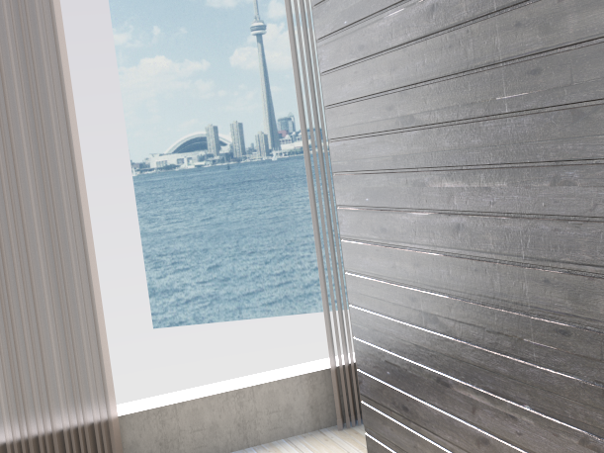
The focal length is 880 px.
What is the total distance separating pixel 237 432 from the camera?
3.82 m

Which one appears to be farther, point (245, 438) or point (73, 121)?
point (245, 438)

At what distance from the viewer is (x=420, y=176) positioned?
264 centimetres

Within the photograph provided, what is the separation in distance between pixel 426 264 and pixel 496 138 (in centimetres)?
61

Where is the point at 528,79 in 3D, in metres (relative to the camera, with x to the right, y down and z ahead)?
(0.53, -0.35, 2.03)

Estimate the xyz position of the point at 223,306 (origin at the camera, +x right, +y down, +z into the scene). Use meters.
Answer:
(-2.98, 3.05, 34.24)

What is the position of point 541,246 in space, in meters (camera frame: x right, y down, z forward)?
(0.58, 0.05, 2.08)

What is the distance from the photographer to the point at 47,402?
3491 mm

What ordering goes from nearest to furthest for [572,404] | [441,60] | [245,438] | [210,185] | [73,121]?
[572,404]
[441,60]
[73,121]
[245,438]
[210,185]

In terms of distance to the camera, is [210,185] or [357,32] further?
[210,185]

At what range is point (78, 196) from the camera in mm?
3490

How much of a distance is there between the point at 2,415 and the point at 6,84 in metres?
1.25

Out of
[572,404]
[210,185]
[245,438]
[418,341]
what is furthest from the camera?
[210,185]

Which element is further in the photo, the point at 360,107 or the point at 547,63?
the point at 360,107

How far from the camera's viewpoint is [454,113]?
2.38 m

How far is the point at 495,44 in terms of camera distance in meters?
2.13

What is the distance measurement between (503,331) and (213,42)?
31937mm

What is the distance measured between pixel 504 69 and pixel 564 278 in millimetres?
530

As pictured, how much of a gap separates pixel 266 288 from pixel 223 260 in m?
1.95

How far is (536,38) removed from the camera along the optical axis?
1970mm

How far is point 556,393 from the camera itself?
212 cm

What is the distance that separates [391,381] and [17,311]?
4.80ft

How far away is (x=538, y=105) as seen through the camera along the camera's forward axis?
2.00 metres
